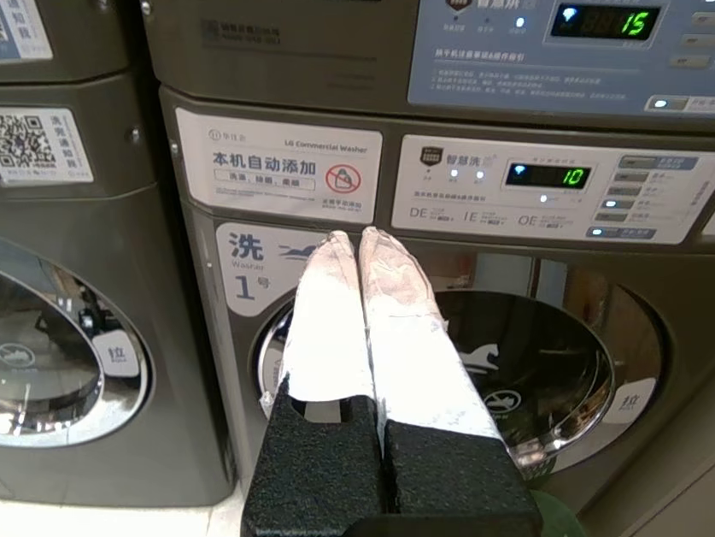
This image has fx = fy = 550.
Judge whether pixel (328,215) lies more than 36cm away from the camera. (Y/N)
=> Y
Judge whether pixel (704,185) lies more than 76cm away from the camera. (Y/N)
=> N
Judge whether pixel (383,196) lies more than 120cm away from the camera. (Y/N)
=> N
Judge whether pixel (128,410) lies more than 120cm away from the camera. (Y/N)
=> N
Judge whether pixel (475,72) lies more than 31cm away from the camera. (Y/N)
=> Y
Judge whether pixel (540,83) lies more than 23cm away from the camera. (Y/N)
=> Y
Is pixel (624,56) less than 20cm from the camera? (Y/N)
=> N
